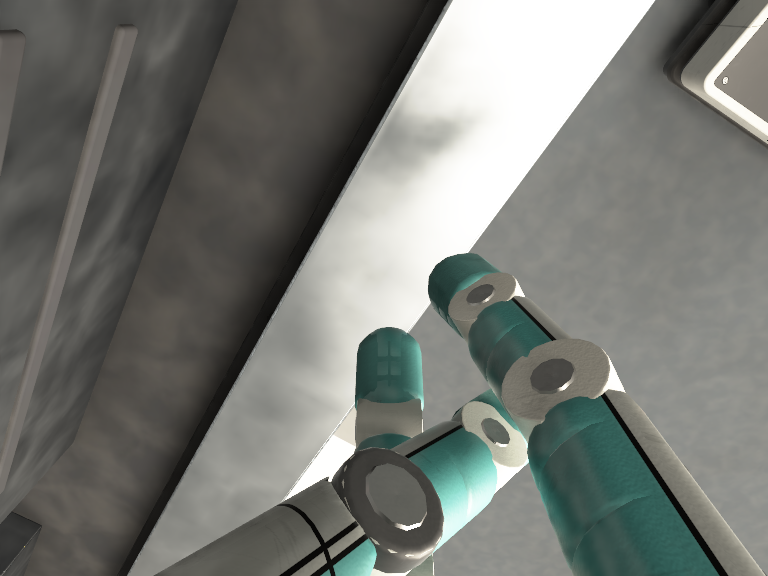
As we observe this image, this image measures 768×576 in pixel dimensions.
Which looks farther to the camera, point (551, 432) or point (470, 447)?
point (470, 447)

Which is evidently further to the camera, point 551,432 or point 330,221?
point 330,221

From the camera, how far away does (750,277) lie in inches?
47.36

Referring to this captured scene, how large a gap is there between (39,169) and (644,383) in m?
1.448

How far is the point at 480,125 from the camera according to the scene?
236 millimetres

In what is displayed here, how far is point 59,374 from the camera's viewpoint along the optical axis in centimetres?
34.3

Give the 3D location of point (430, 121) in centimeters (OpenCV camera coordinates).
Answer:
(2.1, -7.5, 23.8)

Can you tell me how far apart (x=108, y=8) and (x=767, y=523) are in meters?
1.967

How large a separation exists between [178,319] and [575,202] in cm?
99.5

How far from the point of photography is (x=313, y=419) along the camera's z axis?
1.083 feet

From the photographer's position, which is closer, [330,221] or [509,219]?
[330,221]

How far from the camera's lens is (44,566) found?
1.888ft

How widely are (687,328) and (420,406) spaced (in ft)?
4.464

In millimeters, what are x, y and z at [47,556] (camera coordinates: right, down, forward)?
(-359, 286, 566)

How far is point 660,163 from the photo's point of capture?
43.90 inches

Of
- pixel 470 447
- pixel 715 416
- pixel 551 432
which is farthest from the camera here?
pixel 715 416

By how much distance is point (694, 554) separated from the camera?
0.053 m

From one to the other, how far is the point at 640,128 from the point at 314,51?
0.993 meters

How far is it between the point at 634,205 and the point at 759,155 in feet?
0.814

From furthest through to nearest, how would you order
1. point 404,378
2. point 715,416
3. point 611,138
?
point 715,416
point 611,138
point 404,378

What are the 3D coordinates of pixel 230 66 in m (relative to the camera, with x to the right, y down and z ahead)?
(-0.089, -0.128, 0.306)

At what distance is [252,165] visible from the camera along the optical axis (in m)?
0.332

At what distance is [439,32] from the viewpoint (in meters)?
0.221
